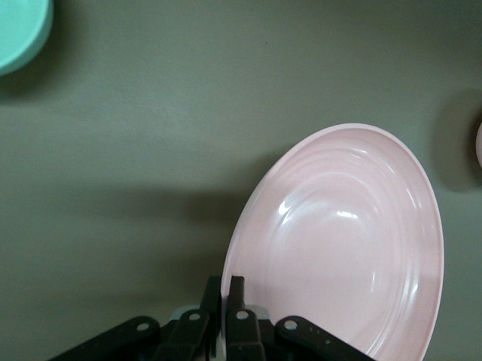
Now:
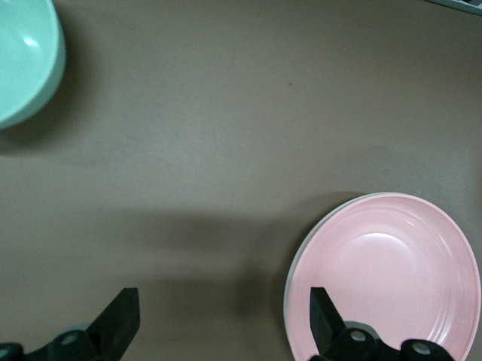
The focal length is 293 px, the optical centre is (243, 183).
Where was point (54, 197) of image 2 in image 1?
[49, 145]
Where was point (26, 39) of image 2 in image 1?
out of view
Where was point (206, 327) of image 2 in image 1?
[193, 261]
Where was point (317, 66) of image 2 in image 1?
[291, 26]
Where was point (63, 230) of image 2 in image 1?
[59, 176]
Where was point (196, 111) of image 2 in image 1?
[180, 66]
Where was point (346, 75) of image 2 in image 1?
[317, 35]
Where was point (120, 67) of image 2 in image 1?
[106, 21]
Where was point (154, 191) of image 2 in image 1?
[142, 140]
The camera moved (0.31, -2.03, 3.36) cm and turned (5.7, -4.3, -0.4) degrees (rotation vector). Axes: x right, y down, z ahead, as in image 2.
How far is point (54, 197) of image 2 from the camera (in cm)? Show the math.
Match in image 1: (49, 145)
Lens distortion: small
Without the rotation = (49, 145) rotated by (-5.7, 4.3, 0.4) degrees = (81, 174)
Parallax in x = 81 - 54 = 27 px
Pixels from centre = 81 - 243 = -162 px
Depth = (focal length * move right - pixels from centre * move ahead) / parallax = (293 * 0.31 - (-162) * 3.36) / 27 = (90.83 - (-544.32)) / 27 = 635.15 / 27 = 23.5 cm
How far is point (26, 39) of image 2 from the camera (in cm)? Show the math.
Match in image 1: out of view, so can't triangulate
Depth by eye ~ 22.6 cm
